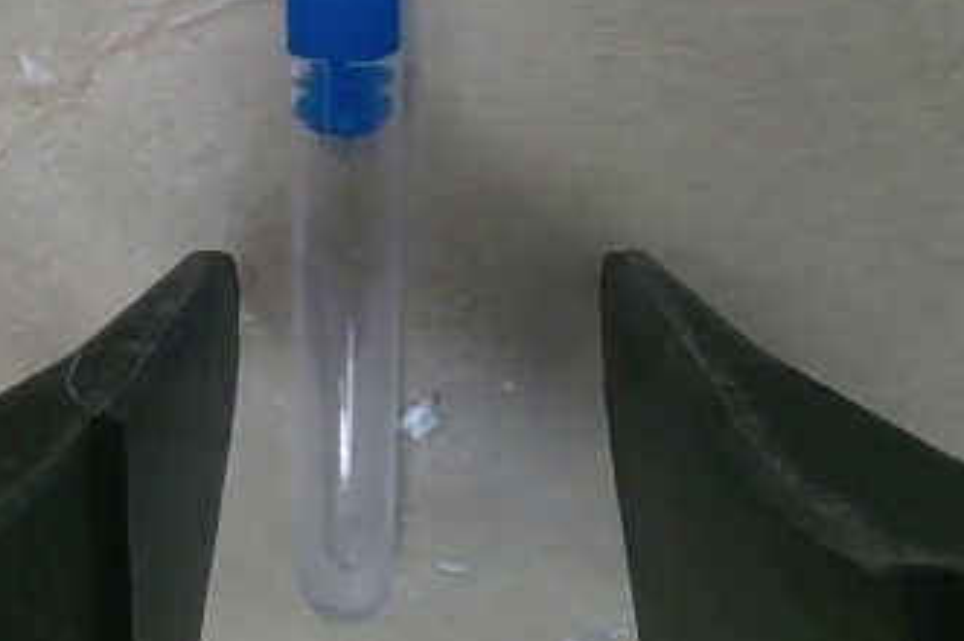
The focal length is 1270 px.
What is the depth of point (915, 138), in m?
0.15
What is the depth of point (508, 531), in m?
0.17
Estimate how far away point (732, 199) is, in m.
0.15
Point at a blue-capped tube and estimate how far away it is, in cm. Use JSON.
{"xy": [342, 1], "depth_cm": 13.8}
